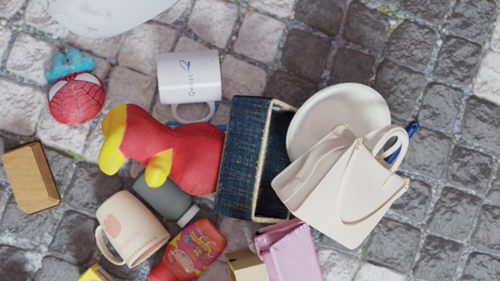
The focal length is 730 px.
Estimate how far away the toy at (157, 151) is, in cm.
112.5
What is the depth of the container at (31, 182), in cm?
115.4
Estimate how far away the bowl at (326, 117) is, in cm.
116.0
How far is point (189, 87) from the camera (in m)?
1.13
